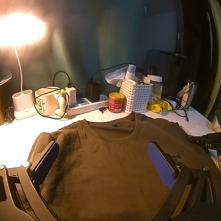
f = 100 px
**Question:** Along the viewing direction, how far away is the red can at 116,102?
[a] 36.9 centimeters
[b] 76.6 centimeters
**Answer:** [a]

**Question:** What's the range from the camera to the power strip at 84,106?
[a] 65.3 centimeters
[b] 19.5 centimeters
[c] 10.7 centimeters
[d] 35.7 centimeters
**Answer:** [d]

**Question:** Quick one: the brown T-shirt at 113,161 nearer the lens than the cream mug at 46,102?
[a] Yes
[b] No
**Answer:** [a]

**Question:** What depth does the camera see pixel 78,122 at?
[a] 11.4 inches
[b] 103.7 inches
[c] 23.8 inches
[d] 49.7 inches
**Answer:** [a]

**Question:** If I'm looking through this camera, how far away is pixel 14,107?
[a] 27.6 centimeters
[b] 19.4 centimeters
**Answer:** [a]

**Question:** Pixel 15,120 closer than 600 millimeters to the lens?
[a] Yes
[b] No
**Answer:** [a]

